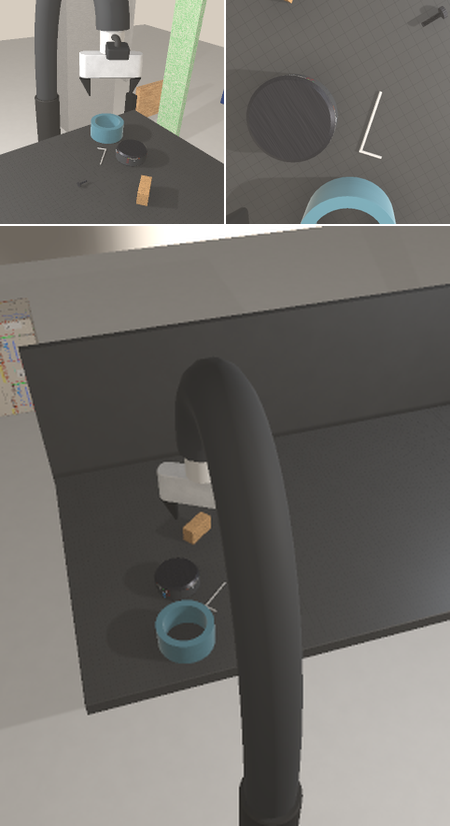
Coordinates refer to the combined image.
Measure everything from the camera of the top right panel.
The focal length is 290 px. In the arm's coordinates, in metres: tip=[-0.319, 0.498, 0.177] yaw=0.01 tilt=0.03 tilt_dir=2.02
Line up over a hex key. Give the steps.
Hex key: at (368, 129)
Spot straight below the gripper: (361, 126)
Error right in the image ≈ 0.008 m
Error up in the image ≈ -0.002 m
Image right, in the arm's axes = (cos(yaw), sin(yaw)) = (cos(0.01), sin(0.01)) = (1.000, 0.010)
Image up, in the arm's axes = (-sin(yaw), cos(yaw)) = (-0.010, 1.000)
Move = error right × image right + error up × image up = 0.008 × (1.000, 0.010) + (-0.002) × (-0.010, 1.000) = (0.008, -0.002) m
New position = tip + move = (-0.319, 0.498) + (0.008, -0.002) = (-0.311, 0.496) m
Length of the move = √(0.008² + (-0.002)²) = 0.008 m
Already lined up (within 0.02 m)? 0.008 < 0.02, so yes
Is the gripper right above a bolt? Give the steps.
Bolt: at (437, 15)
Spot straight below the gripper: (361, 126)
Error right in the image ≈ 0.074 m
Error up in the image ≈ 0.112 m
Image right, in the arm's axes = (cos(yaw), sin(yaw)) = (cos(0.01), sin(0.01)) = (1.000, 0.010)
Image up, in the arm's axes = (-sin(yaw), cos(yaw)) = (-0.010, 1.000)
Move = error right × image right + error up × image up = 0.074 × (1.000, 0.010) + 0.112 × (-0.010, 1.000) = (0.073, 0.113) m
New position = tip + move = (-0.319, 0.498) + (0.073, 0.113) = (-0.246, 0.611) m
Length of the move = √(0.073² + 0.113²) = 0.135 m
Lined up (within 0.02 m)? 0.135 ≥ 0.02, so no
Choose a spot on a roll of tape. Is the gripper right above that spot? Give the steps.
Roll of tape: at (351, 198)
Spot straight below the gripper: (361, 126)
Error right in the image ≈ -0.010 m
Error up in the image ≈ -0.059 m
Image right, in the arm's axes = (cos(yaw), sin(yaw)) = (cos(0.01), sin(0.01)) = (1.000, 0.010)
Image up, in the arm's axes = (-sin(yaw), cos(yaw)) = (-0.010, 1.000)
Move = error right × image right + error up × image up = -0.010 × (1.000, 0.010) + (-0.059) × (-0.010, 1.000) = (-0.009, -0.059) m
New position = tip + move = (-0.319, 0.498) + (-0.009, -0.059) = (-0.328, 0.439) m
Length of the move = √((-0.009)² + (-0.059)²) = 0.060 m
Lined up (within 0.02 m)? 0.060 ≥ 0.02, so no
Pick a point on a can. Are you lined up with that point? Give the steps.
Can: at (292, 118)
Spot straight below the gripper: (361, 126)
Error right in the image ≈ -0.065 m
Error up in the image ≈ 0.016 m
Image right, in the arm's axes = (cos(yaw), sin(yaw)) = (cos(0.01), sin(0.01)) = (1.000, 0.010)
Image up, in the arm's axes = (-sin(yaw), cos(yaw)) = (-0.010, 1.000)
Move = error right × image right + error up × image up = -0.065 × (1.000, 0.010) + 0.016 × (-0.010, 1.000) = (-0.065, 0.015) m
New position = tip + move = (-0.319, 0.498) + (-0.065, 0.015) = (-0.384, 0.513) m
Length of the move = √((-0.065)² + 0.015²) = 0.067 m
Lined up (within 0.02 m)? 0.067 ≥ 0.02, so no
